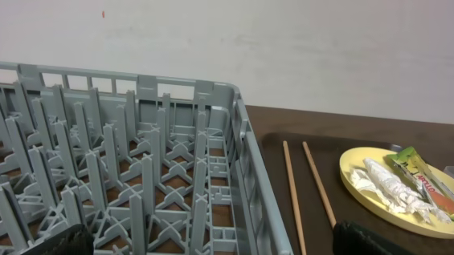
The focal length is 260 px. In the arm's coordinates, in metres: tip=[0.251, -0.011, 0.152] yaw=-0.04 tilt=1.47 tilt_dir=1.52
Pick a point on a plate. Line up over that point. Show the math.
Plate: pixel (440, 229)
Going straight down, the gripper lands: below the picture
Gap right in the picture ≈ 0.310 m
Gap up in the picture ≈ 0.158 m
Picture right, in the arm's axes = (cos(yaw), sin(yaw)) = (cos(-0.04), sin(-0.04)) = (0.999, -0.040)
Picture up, in the arm's axes = (-sin(yaw), cos(yaw)) = (0.040, 0.999)
Move = gap right · picture right + gap up · picture up = 0.310 · (0.999, -0.040) + 0.158 · (0.040, 0.999) = (0.316, 0.145) m
New position = tip + move = (0.251, -0.011) + (0.316, 0.145) = (0.567, 0.134) m
Length of the move = √(0.316² + 0.145²) = 0.348 m
Lined up already (within 0.02 m)? 0.348 ≥ 0.02, so no
